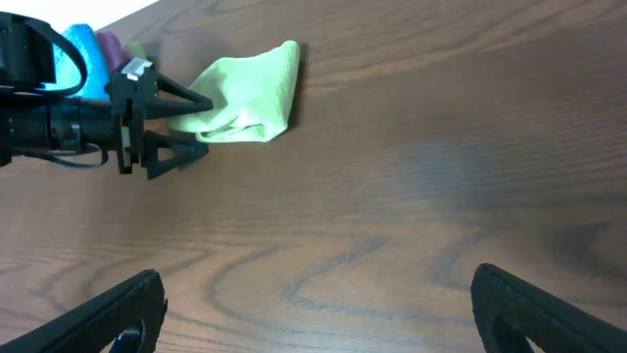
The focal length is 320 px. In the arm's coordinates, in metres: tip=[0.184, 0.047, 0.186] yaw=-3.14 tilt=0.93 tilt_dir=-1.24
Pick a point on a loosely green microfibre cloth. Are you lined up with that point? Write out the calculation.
Loosely green microfibre cloth: pixel (247, 83)
Where the gripper would land if lowered vertically: (406, 311)
Error right in the image ≈ -0.159 m
Error up in the image ≈ 0.261 m
Image right, in the arm's axes = (cos(yaw), sin(yaw)) = (cos(-3.14), sin(-3.14)) = (-1.000, -0.002)
Image up, in the arm's axes = (-sin(yaw), cos(yaw)) = (0.002, -1.000)
Move = error right × image right + error up × image up = -0.159 × (-1.000, -0.002) + 0.261 × (0.002, -1.000) = (0.160, -0.261) m
Goal = tip + move = (0.184, 0.047) + (0.160, -0.261) = (0.344, -0.214) m
Distance to move = √(0.160² + (-0.261)²) = 0.306 m
Lined up (within 0.02 m)? 0.306 ≥ 0.02, so no
